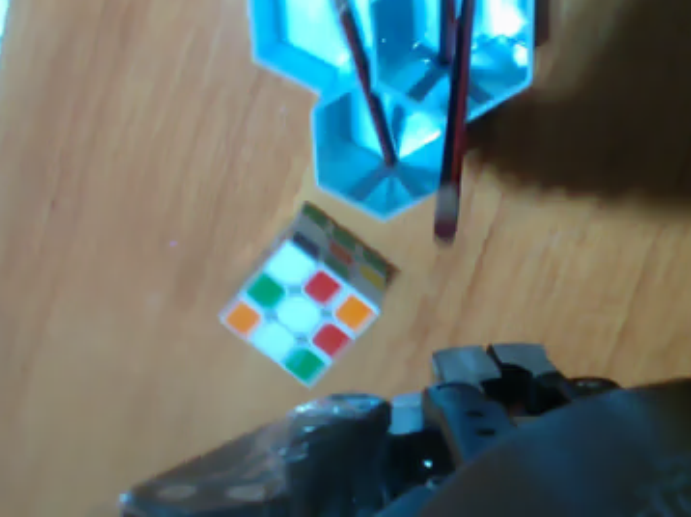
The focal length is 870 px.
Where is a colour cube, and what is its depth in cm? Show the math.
Location: (305, 307)
Edge pixels: (267, 356), (357, 240)
Size in pixels = sqrt((357 - 267)^2 + (356 - 240)^2) = 147 px
Physical size ≈ 7.3 cm
Depth = focal length * physical size / size in pixels = 870 * 7.3 / 147 = 43.2 cm
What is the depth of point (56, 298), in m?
0.482
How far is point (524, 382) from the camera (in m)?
0.165
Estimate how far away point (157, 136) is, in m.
0.447
